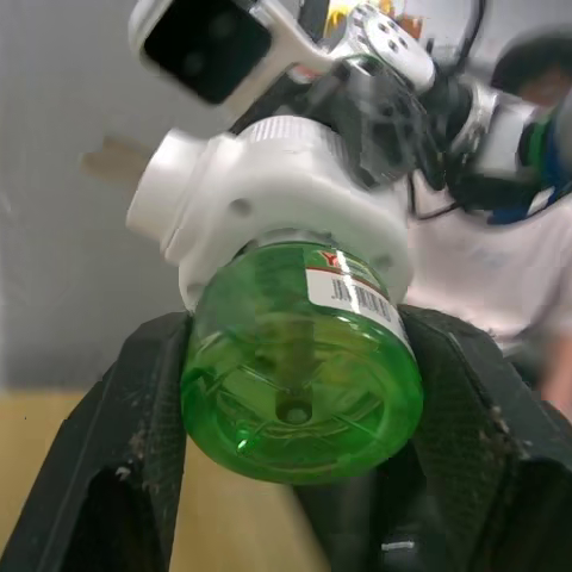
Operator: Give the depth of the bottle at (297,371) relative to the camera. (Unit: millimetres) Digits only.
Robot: 78
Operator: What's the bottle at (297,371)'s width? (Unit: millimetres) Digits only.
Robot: 37
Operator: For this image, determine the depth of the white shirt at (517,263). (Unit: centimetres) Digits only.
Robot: 93.5
